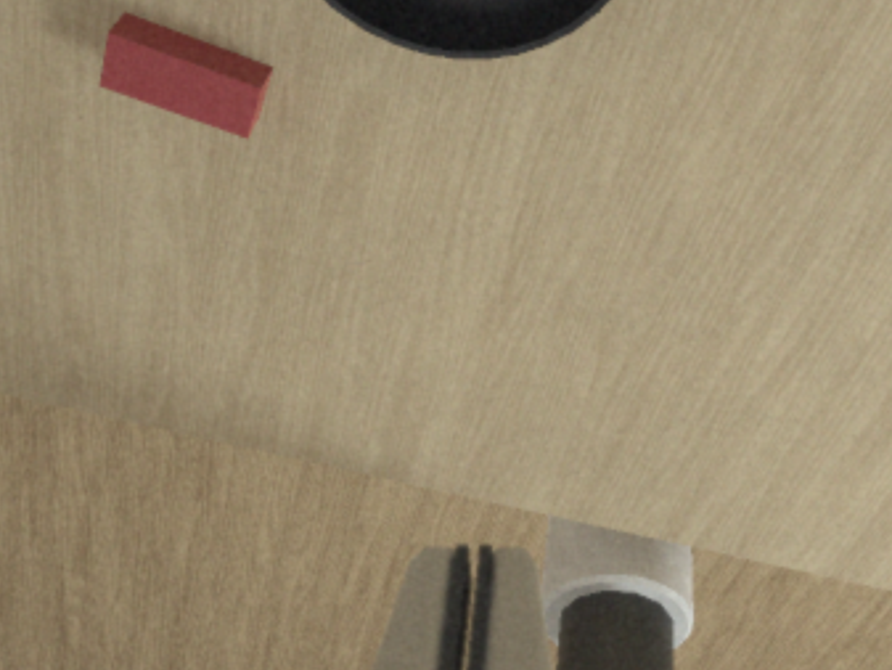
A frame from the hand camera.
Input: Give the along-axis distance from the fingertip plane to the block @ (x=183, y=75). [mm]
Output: The block @ (x=183, y=75) is 312 mm ahead.
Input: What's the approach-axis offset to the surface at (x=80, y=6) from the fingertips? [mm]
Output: Around 331 mm to go.
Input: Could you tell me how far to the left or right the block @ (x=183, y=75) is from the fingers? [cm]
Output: My estimate is 15.0 cm to the left.
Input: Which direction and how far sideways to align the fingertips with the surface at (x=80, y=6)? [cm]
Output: 19.1 cm to the left to line up with the surface at (x=80, y=6).
